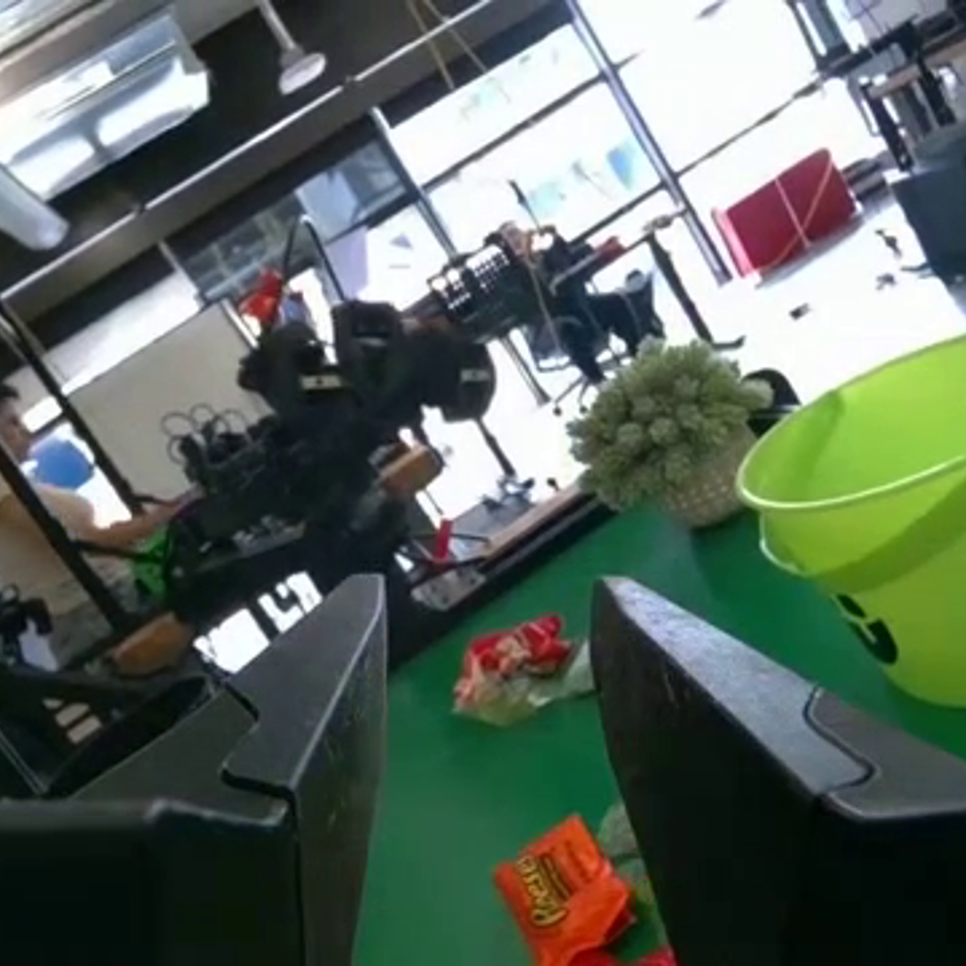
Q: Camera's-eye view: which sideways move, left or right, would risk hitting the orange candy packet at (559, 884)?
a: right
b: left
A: a
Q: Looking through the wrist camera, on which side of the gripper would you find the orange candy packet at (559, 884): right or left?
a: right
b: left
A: a
